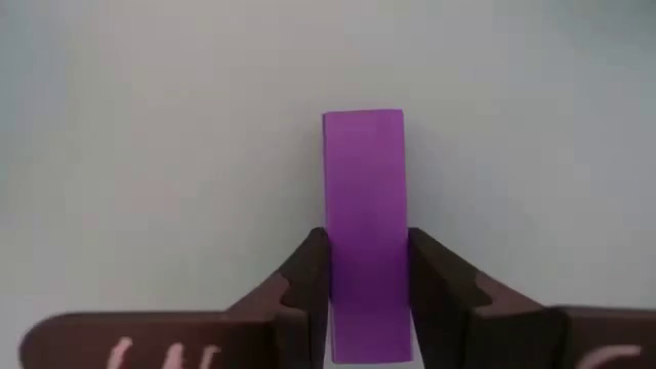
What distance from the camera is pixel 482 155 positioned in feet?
0.358

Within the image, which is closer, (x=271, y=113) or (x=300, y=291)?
(x=300, y=291)

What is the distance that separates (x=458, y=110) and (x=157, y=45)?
0.106 m

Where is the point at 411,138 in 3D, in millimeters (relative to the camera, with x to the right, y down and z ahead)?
(27, -16, 110)

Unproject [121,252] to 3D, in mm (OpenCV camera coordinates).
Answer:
(-72, 23, 114)

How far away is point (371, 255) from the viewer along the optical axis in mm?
96

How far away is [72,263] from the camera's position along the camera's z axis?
11.4 centimetres

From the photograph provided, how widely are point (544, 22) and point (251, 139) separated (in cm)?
10.5

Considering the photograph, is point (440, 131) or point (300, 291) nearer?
point (300, 291)

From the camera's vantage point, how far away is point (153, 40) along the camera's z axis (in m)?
0.115

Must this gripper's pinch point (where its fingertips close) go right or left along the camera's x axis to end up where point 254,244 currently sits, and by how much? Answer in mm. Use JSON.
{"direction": "left", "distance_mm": 36}

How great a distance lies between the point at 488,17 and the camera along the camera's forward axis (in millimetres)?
110

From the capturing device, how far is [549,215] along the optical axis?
107 mm

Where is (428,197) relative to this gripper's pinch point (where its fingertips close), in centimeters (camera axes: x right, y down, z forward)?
(2.2, -1.5, 0.1)

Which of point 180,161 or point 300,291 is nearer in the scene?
point 300,291

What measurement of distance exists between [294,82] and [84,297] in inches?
4.10

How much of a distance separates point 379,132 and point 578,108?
0.068 meters

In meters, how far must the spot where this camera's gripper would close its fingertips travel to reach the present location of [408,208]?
0.019

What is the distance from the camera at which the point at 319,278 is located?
7.5cm

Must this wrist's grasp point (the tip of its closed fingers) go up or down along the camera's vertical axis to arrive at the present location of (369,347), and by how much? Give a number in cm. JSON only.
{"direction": "down", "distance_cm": 2.8}

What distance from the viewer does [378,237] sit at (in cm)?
9.6

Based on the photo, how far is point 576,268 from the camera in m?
0.106

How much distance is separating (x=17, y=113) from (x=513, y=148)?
170 mm

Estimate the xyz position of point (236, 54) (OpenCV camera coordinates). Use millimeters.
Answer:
(-32, -45, 114)

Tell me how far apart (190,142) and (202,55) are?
30mm
